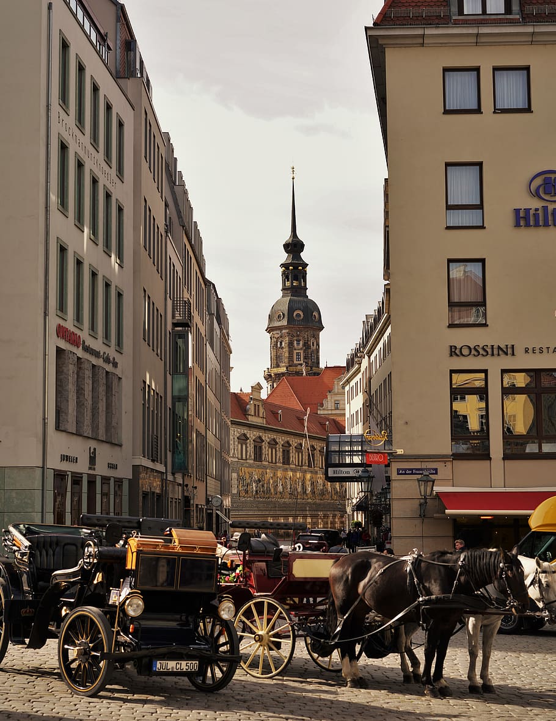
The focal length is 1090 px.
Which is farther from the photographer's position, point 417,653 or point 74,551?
point 417,653

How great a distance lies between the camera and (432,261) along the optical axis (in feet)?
98.5

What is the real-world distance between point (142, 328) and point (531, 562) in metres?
29.8

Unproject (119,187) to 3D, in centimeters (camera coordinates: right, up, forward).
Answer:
(-562, 613, 3878)

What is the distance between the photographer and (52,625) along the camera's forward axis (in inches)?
534

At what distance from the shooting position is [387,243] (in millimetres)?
37062

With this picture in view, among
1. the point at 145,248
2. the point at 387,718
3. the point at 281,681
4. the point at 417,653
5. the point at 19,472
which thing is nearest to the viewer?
the point at 387,718

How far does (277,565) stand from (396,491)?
14.0 meters

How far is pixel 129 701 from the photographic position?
38.2ft

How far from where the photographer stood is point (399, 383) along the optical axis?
2959 centimetres

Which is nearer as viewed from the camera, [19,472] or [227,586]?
[227,586]

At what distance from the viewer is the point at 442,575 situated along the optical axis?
12586mm

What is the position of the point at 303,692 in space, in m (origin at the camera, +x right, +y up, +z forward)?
(0.30, -3.85, 12.69)

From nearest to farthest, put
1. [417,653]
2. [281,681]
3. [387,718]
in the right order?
1. [387,718]
2. [281,681]
3. [417,653]

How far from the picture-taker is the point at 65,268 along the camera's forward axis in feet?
102

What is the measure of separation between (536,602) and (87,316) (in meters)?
23.1

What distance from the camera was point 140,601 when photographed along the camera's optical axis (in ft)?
38.8

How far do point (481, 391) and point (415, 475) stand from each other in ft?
9.64

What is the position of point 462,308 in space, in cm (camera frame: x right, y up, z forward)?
(505, 142, 2989)

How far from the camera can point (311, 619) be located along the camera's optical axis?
46.5 feet

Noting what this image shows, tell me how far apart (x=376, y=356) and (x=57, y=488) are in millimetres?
49769

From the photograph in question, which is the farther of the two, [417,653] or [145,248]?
[145,248]

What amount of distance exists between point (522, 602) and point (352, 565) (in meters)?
2.35
